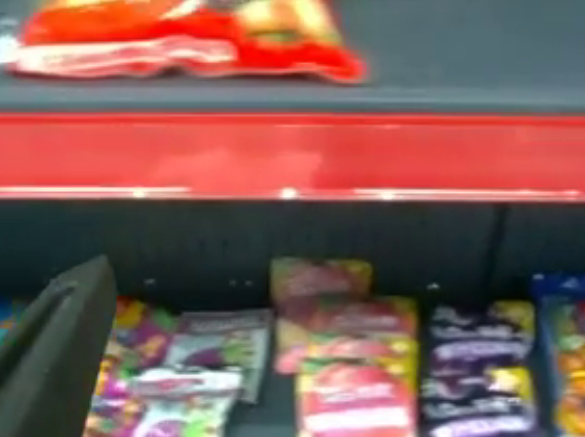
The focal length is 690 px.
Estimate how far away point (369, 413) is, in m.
0.654
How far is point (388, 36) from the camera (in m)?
0.377
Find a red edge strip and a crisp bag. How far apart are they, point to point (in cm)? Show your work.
Red edge strip: at (21, 157), depth ≈ 32.9 cm
Crisp bag: at (146, 1), depth ≈ 33.1 cm
Difference across the image ≈ 9.6 cm
Depth difference = 33.1 - 32.9 = 0.2 cm
Total distance = sqrt(difference across the image^2 + depth difference^2) = sqrt(9.6^2 + 0.2^2) = 9.6 cm
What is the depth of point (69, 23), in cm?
34.0
